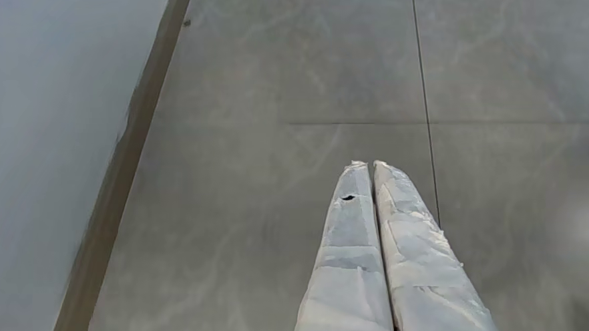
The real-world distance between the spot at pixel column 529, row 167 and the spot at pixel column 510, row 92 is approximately 0.20 meters.
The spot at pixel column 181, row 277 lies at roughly 0.76 meters from the camera.
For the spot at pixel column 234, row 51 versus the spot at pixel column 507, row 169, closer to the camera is the spot at pixel column 507, row 169.
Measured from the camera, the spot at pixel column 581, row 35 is 1.02 meters away.
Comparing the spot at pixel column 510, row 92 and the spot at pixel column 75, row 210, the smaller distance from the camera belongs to the spot at pixel column 75, row 210.
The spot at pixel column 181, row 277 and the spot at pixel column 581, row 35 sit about 1.05 meters from each other.
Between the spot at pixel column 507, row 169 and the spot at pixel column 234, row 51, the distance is 0.68 meters.
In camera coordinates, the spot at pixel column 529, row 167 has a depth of 0.81 meters.
